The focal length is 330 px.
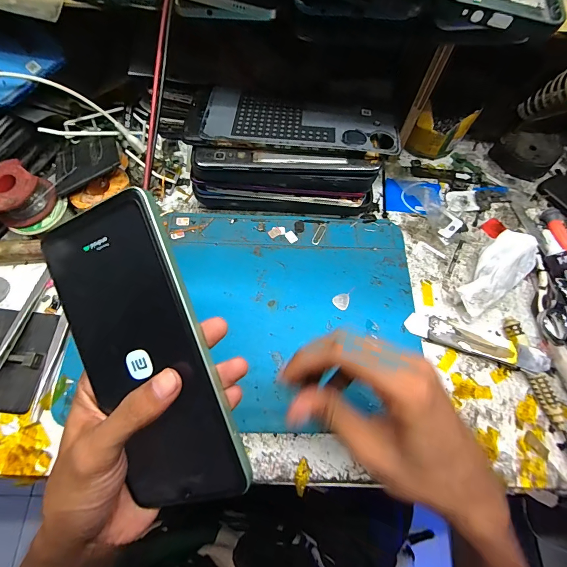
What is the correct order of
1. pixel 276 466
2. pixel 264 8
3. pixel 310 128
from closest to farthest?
pixel 264 8 < pixel 276 466 < pixel 310 128

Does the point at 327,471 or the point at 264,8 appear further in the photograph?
the point at 327,471

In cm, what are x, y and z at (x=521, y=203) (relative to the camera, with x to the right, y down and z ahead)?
(25.9, -8.7, 35.9)

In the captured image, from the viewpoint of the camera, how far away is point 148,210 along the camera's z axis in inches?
6.46

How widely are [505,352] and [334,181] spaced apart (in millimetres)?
206

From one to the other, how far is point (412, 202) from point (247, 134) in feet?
0.612

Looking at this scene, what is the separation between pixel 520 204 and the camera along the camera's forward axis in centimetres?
35.8

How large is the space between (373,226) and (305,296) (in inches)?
4.17

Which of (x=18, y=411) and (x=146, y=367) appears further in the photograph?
(x=18, y=411)

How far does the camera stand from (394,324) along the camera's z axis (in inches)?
11.72

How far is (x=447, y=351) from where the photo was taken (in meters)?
0.292

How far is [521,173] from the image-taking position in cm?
37.4

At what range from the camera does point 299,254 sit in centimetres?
32.2

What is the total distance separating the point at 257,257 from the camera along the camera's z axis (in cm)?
31.8

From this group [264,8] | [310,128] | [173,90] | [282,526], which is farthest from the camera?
[282,526]

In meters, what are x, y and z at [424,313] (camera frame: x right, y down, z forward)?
(0.129, 0.027, 0.303)

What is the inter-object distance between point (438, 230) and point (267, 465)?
0.888ft

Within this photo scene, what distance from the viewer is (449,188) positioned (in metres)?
0.361

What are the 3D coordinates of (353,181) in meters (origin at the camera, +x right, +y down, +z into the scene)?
(0.060, -0.087, 0.282)

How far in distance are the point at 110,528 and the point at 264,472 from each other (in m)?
0.103

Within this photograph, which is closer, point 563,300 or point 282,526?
point 563,300

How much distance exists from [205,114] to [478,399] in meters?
0.332

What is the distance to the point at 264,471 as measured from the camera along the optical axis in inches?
9.75
